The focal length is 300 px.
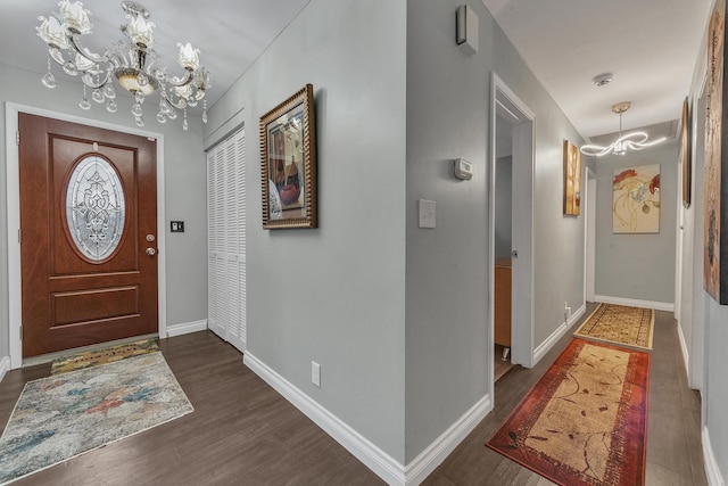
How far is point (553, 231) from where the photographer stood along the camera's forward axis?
299 centimetres

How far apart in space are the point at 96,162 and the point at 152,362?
199 centimetres

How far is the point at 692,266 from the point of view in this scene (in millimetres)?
2385

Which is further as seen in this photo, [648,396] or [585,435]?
[648,396]

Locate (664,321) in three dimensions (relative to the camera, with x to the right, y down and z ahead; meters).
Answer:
(3.78, 0.99, 3.81)

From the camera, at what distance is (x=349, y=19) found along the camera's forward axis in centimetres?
155

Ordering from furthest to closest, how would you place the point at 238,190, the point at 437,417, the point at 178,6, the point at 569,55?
1. the point at 238,190
2. the point at 569,55
3. the point at 178,6
4. the point at 437,417

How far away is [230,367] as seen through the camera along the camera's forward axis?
8.46 feet

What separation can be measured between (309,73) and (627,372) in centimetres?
326

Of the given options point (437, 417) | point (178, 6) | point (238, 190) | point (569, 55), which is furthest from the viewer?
point (238, 190)

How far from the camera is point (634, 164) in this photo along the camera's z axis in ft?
15.0

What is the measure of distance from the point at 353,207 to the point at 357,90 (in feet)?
1.91

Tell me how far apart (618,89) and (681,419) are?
2723 millimetres

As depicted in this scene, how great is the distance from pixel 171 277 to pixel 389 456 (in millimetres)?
3044

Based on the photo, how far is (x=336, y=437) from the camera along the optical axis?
1.66 metres

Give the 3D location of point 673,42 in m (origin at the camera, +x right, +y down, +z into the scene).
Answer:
(2.19, -1.41, 2.14)

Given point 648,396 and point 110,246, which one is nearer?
point 648,396

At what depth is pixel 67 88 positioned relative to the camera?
2762mm

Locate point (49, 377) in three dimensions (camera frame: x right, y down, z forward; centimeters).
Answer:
(-249, 106, 240)

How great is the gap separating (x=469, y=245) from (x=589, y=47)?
5.99 feet

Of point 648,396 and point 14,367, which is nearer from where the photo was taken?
point 648,396

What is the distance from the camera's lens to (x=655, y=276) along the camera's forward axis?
14.5 ft

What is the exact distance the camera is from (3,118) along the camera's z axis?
2471 mm
